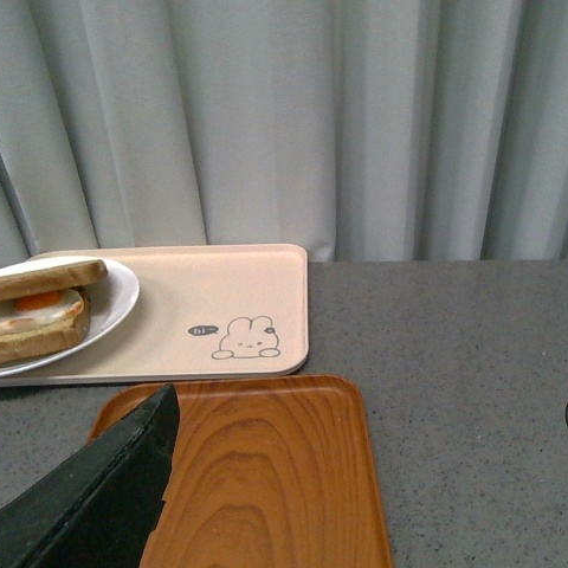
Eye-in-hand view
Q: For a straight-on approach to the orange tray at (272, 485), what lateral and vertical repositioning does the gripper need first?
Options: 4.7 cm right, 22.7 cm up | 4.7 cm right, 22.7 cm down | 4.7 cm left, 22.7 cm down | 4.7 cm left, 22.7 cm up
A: 4.7 cm left, 22.7 cm down
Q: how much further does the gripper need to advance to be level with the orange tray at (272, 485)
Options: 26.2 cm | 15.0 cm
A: 15.0 cm
